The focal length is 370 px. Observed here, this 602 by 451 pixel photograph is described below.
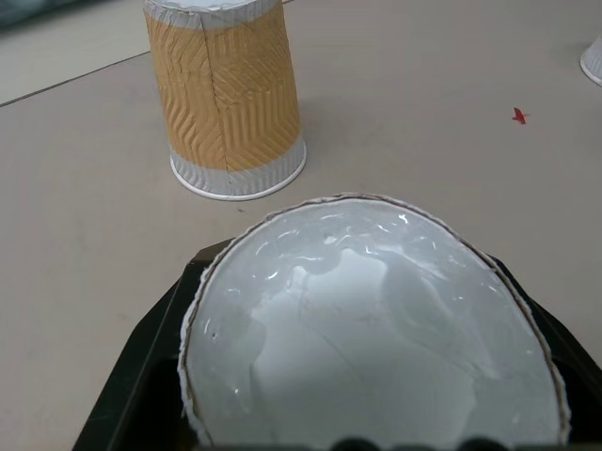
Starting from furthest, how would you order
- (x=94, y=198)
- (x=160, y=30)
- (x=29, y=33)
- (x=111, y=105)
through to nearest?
1. (x=29, y=33)
2. (x=111, y=105)
3. (x=94, y=198)
4. (x=160, y=30)

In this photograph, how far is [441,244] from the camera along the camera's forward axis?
7.2 centimetres

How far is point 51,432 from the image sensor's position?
0.395ft

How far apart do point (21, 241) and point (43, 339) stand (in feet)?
0.183

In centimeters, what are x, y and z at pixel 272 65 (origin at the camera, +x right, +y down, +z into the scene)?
(-1.2, -6.6, 14.9)

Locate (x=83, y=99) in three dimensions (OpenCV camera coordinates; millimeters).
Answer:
(-139, -82, 232)

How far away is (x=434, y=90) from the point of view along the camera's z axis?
9.31 inches

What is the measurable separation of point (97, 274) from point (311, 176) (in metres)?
0.110

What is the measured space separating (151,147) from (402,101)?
0.498 ft

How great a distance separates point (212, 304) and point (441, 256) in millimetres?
44

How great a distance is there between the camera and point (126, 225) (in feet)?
0.570

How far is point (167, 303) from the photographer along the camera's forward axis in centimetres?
7.0

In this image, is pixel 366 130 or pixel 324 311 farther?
pixel 366 130

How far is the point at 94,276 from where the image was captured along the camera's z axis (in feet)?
0.514

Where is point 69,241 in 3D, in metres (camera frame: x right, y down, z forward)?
(-0.107, 0.006, 0.168)

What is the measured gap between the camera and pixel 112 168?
196mm

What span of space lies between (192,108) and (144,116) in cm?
9.1

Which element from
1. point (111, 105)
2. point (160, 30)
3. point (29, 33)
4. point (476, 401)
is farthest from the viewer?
point (29, 33)

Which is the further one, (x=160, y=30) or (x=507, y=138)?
(x=507, y=138)

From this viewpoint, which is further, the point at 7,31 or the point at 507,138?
the point at 7,31

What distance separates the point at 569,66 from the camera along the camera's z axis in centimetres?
25.7

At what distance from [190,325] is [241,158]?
115 millimetres

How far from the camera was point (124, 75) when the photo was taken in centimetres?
24.8
